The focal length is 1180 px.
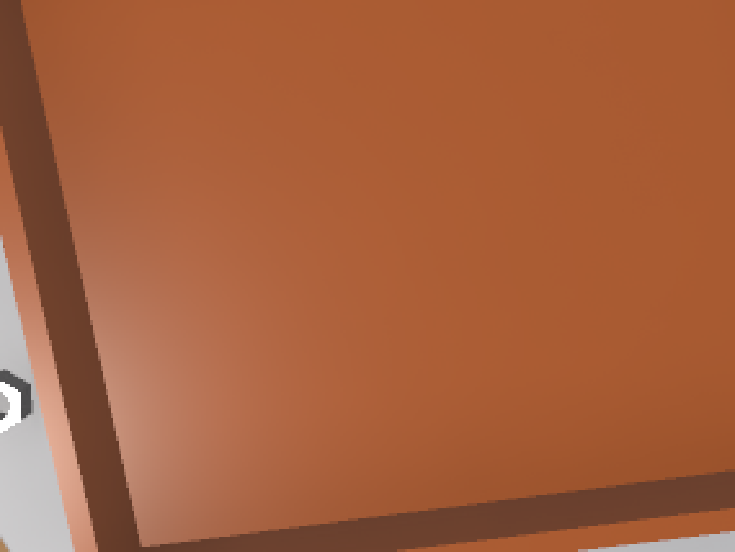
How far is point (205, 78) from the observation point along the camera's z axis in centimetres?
35.1

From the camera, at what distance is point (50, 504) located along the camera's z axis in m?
0.39

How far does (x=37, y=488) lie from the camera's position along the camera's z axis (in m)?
0.39

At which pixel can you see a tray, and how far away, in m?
(450, 184), 0.346 m

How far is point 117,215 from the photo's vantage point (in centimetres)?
36.3

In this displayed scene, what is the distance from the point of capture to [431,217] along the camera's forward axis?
0.35m

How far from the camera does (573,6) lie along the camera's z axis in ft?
1.08

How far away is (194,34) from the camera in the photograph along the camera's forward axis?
35.0 cm

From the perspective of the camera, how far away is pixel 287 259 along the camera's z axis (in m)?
0.36
